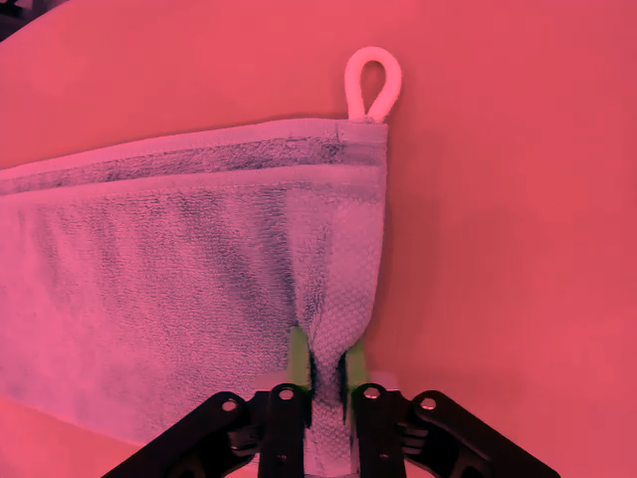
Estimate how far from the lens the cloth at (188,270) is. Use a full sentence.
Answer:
Measured from the camera, the cloth at (188,270) is 143 mm away.
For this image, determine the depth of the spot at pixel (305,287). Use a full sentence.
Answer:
In camera coordinates, the spot at pixel (305,287) has a depth of 133 mm.
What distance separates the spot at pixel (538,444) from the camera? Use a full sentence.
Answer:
Along the camera's viewing axis, the spot at pixel (538,444) is 162 mm out.
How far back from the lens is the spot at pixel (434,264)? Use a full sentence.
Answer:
Along the camera's viewing axis, the spot at pixel (434,264) is 145 mm out.
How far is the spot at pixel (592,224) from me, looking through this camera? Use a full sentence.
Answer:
From the viewpoint of this photo, the spot at pixel (592,224) is 130 mm away.
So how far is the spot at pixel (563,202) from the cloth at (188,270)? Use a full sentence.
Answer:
Taking depth into account, the spot at pixel (563,202) and the cloth at (188,270) are 162 mm apart.
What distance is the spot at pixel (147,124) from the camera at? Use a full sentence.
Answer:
From the lens, the spot at pixel (147,124) is about 146 mm away.
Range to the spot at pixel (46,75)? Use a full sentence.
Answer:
From the viewpoint of this photo, the spot at pixel (46,75) is 146 mm away.
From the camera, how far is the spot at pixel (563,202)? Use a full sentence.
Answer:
Seen from the camera, the spot at pixel (563,202) lies at a depth of 130 mm.
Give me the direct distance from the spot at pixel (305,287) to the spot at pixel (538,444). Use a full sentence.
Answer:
In the real scene, the spot at pixel (305,287) and the spot at pixel (538,444) are separated by 170 mm, point to point.
